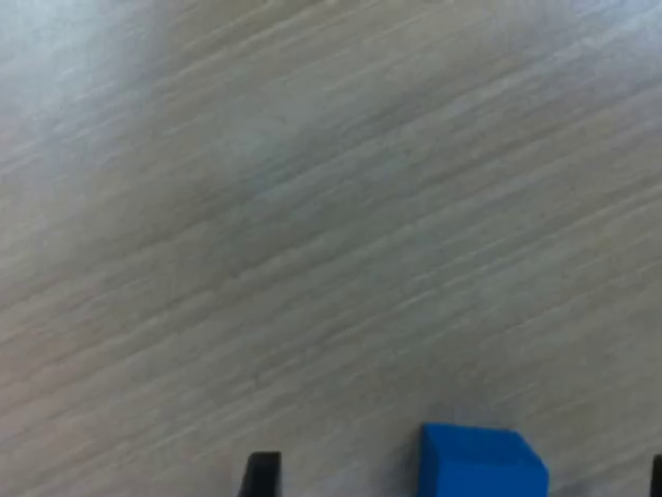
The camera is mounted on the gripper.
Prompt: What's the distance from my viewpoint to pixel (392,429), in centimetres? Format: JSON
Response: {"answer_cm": 17.0}

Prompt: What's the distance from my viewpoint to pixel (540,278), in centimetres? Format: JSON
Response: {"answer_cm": 16.7}

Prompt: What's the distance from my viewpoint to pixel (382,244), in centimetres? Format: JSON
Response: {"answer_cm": 16.7}

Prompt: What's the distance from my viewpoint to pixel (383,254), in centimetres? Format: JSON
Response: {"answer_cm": 16.7}

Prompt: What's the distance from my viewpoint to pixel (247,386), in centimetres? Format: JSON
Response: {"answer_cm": 16.9}

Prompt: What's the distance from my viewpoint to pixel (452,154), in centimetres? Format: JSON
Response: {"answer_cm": 16.5}

